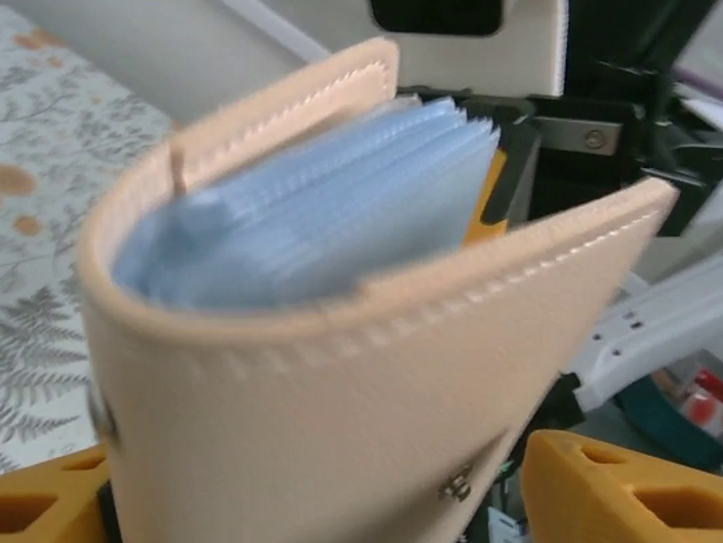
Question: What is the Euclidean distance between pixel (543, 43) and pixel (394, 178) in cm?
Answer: Looks like 12.3 centimeters.

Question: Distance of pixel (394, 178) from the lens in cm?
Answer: Roughly 6.5 centimeters from the viewpoint.

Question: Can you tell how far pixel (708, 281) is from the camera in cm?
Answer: 41.3 centimeters from the camera.

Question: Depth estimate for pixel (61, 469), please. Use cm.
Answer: That's 7.5 centimeters.

